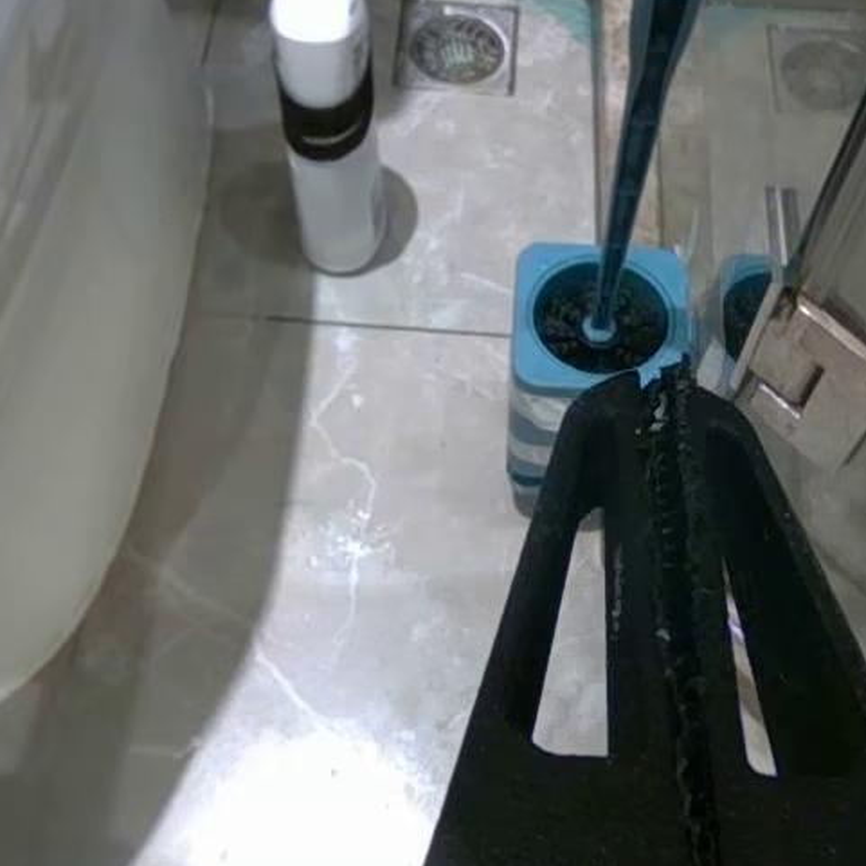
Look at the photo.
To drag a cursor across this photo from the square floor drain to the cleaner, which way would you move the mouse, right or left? Left
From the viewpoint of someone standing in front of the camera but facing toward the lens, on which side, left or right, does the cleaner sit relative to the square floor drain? Right
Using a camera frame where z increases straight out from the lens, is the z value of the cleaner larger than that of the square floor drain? No
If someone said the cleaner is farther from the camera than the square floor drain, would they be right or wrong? Wrong
